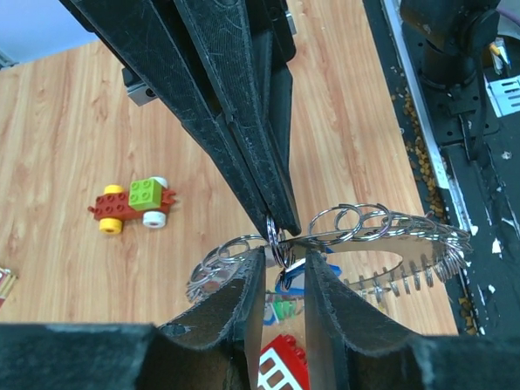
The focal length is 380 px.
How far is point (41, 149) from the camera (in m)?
0.593
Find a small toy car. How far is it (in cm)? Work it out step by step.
Location: (147, 201)
Endpoints: (90, 211), (175, 200)
Size in the image = √((175 − 90)² + (211 − 200)²) = 86 px
Real size ≈ 11.2 cm
Depth = focal length × real size / size in the image = 380 × 11.2 / 86 = 49.5 cm
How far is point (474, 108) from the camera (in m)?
0.436
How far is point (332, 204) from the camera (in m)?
0.446
